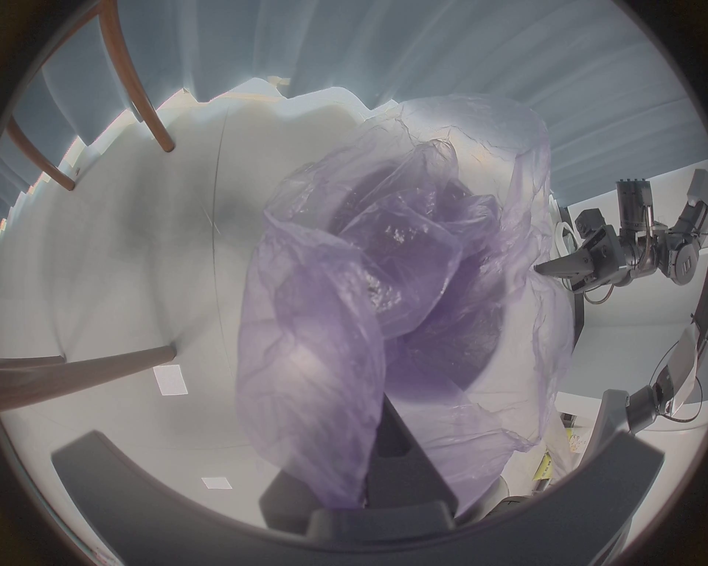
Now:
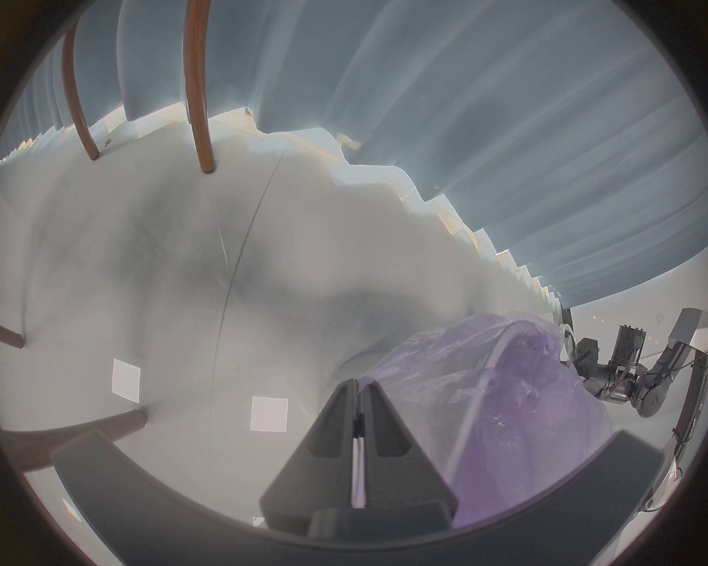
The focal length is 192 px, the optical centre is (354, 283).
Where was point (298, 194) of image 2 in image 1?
[249, 138]
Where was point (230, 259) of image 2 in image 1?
[207, 205]
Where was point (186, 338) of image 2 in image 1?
[191, 274]
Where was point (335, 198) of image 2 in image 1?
[282, 130]
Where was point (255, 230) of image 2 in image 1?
[221, 177]
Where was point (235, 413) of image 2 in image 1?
[241, 320]
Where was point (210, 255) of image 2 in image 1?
[192, 208]
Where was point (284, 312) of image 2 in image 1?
[259, 230]
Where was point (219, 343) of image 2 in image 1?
[215, 269]
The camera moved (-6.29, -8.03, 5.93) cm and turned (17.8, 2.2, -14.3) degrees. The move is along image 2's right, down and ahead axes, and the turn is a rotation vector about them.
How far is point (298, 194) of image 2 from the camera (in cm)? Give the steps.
Same point in image 1: (249, 138)
Lens distortion: too large to triangulate
Depth by eye ≈ 35.0 cm
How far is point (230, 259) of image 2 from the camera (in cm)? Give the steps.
Same point in image 1: (207, 205)
Lens distortion: too large to triangulate
Depth by eye ≈ 26.3 cm
